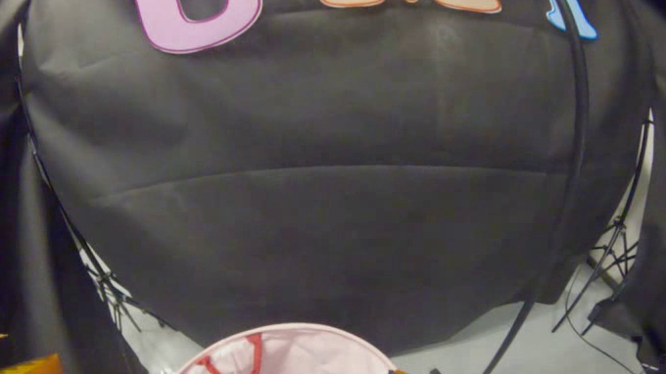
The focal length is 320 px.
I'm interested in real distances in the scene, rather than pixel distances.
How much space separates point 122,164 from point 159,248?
8.69 inches

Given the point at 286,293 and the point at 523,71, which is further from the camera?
the point at 286,293

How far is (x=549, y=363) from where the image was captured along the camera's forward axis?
720 millimetres

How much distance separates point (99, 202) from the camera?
1.738ft

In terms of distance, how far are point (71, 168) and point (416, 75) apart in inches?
27.84

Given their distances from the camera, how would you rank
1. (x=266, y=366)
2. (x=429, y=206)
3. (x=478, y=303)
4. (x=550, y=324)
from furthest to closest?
(x=550, y=324) → (x=478, y=303) → (x=429, y=206) → (x=266, y=366)

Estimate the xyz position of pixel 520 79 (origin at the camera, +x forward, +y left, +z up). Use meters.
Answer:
(0.487, -0.358, 0.257)

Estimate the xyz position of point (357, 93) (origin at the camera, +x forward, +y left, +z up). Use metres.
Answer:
(0.515, -0.045, 0.185)

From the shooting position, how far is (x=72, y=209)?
1.696 feet

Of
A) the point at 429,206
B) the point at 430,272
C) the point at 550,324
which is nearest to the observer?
the point at 429,206

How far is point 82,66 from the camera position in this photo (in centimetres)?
43.9

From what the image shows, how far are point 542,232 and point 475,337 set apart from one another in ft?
1.754

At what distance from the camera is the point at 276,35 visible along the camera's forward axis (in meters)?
0.479

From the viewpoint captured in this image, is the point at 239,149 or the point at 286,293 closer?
the point at 239,149

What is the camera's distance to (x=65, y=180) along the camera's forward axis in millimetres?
490

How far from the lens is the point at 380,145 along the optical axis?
0.546m

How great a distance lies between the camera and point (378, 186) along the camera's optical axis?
571 mm

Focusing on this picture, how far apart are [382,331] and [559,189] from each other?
62.8 cm

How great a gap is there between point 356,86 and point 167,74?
0.341 metres

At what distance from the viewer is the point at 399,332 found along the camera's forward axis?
0.775 m

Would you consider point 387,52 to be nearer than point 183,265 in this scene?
Yes

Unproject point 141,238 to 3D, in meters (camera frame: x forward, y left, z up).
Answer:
(0.570, 0.410, -0.107)

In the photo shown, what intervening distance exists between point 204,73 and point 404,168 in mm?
409
